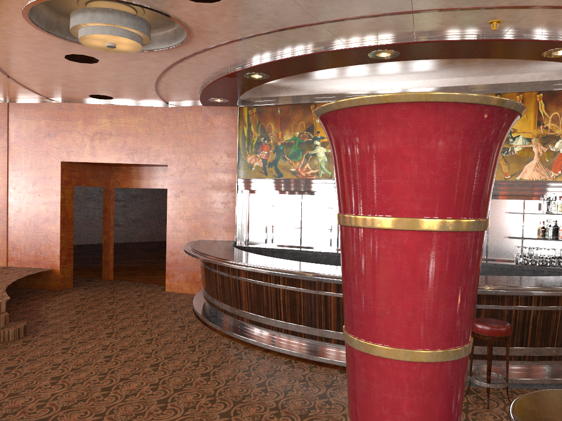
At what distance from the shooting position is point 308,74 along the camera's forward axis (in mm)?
7621

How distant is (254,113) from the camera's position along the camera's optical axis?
8.97 meters

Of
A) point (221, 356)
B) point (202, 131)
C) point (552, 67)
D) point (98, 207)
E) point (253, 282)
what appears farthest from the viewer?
point (98, 207)

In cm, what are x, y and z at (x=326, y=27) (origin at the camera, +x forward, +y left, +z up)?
(494, -47, 193)

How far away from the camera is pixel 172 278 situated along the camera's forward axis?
9.39 meters

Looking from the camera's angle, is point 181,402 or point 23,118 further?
point 23,118

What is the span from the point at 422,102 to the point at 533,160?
293 inches

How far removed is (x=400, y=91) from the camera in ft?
25.9

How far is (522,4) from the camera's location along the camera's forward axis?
4246mm

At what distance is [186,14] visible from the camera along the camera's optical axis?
4.69m

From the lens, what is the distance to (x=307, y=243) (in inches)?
349

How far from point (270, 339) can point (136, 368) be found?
1.66 meters

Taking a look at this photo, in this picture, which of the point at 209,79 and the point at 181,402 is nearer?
the point at 181,402

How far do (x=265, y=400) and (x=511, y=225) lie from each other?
511cm

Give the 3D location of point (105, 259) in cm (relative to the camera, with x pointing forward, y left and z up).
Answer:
(1041, 375, -91)

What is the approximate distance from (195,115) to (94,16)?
4.39 meters

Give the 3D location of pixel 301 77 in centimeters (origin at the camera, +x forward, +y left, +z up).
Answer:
(777, -32, 224)

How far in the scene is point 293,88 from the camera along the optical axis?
8592mm

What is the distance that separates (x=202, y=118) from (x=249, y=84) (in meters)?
2.07

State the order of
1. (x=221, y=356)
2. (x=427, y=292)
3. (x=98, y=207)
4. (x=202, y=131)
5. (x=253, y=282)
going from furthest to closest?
1. (x=98, y=207)
2. (x=202, y=131)
3. (x=253, y=282)
4. (x=221, y=356)
5. (x=427, y=292)

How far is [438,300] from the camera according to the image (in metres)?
0.83

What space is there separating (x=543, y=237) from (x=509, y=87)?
230 cm

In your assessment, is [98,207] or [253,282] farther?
[98,207]
